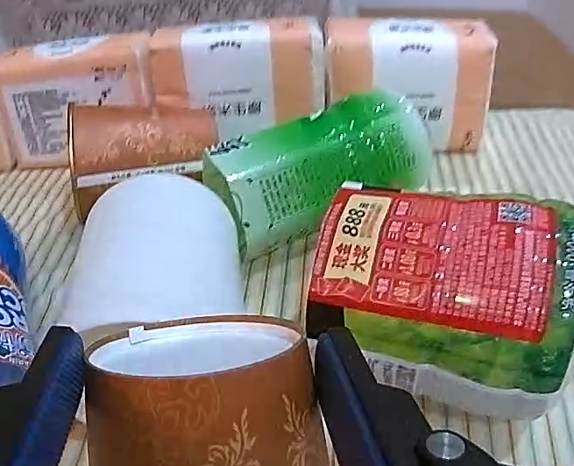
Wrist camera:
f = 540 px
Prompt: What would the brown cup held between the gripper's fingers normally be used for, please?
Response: It is normally used for holding drinks.

Prompt: Depth reading at the spot @ (326, 161)? Reply in plain English.
Response: Looks like 269 mm.

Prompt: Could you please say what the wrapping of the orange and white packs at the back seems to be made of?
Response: Thin plastic film

Prompt: How far apart, point to point, are the white cup @ (151, 249) and the surface at (429, 321)? Reply in plain English.
Response: Best guess: 100 mm.

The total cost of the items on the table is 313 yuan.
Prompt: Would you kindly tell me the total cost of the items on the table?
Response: 313 yuan

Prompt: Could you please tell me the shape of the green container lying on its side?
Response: It is roughly cylindrical.

Prompt: Estimate depth: the surface at (429, 321). Reply in plain English.
Response: About 173 mm.

